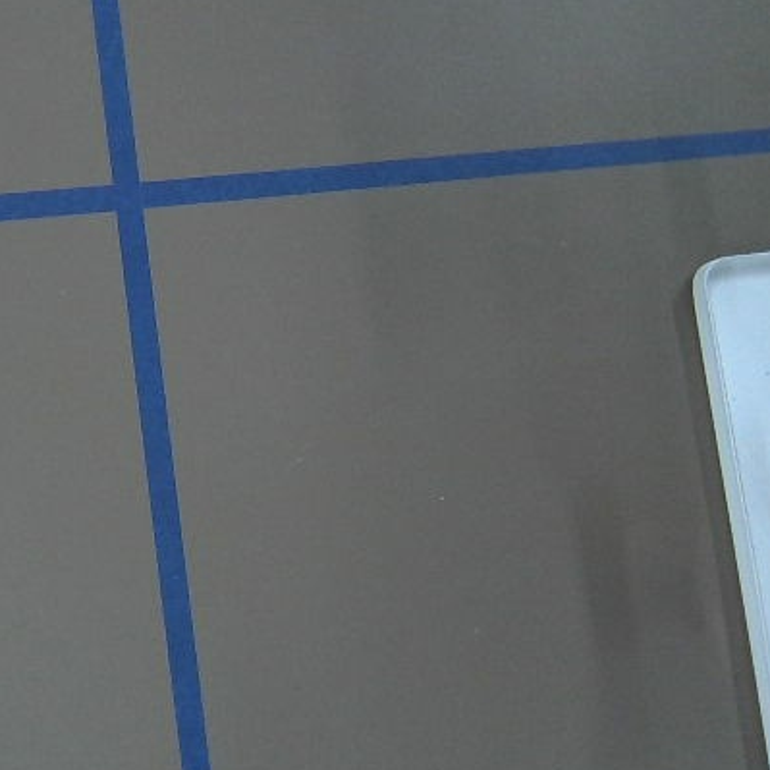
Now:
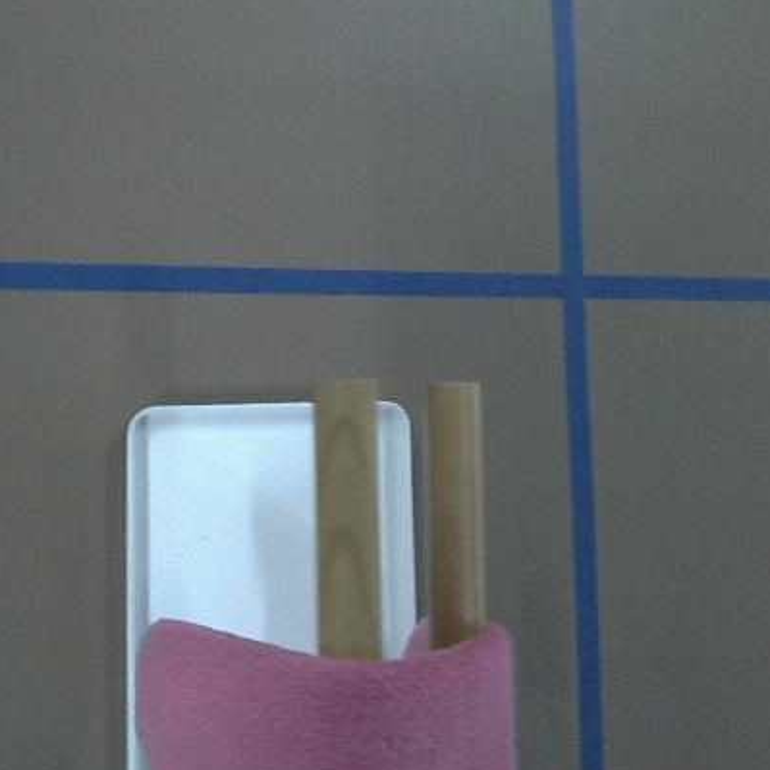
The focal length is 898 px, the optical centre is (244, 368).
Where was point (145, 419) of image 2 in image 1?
[704, 273]
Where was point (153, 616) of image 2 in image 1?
[737, 446]
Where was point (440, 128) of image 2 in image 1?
out of view
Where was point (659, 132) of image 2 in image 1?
out of view
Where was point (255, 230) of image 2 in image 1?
[764, 95]
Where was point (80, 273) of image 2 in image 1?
[626, 151]
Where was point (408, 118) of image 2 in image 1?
out of view
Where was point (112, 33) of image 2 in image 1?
out of view
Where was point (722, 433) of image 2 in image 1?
out of view
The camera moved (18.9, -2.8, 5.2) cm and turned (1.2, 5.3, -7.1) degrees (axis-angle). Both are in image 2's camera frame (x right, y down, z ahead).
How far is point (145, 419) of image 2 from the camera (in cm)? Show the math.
Match in image 1: (704, 273)
Lens distortion: small
With the camera's turn undone = (704, 273) rotated by (-1.2, -5.3, 7.1) degrees = (610, 346)
Parallax in x = 610 − 145 = 465 px
Pixels from centre = 610 − 244 = 366 px
Depth = (focal length × move right − pixels from centre × move ahead) / parallax = (898 × 18.9 − 366 × 5.2) / 465 = (16972.2 − 1903.2) / 465 = 15069 / 465 = 32.4 cm
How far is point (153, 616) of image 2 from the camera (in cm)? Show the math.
Match in image 1: (737, 446)
Lens distortion: small
With the camera's turn undone = (737, 446) rotated by (-1.2, -5.3, 7.1) degrees = (621, 514)
Parallax in x = 621 − 153 = 468 px
Pixels from centre = 621 − 244 = 377 px
Depth = (focal length × move right − pixels from centre × move ahead) / parallax = (898 × 18.9 − 377 × 5.2) / 468 = (16972.2 − 1960.4) / 468 = 15011.8 / 468 = 32.1 cm
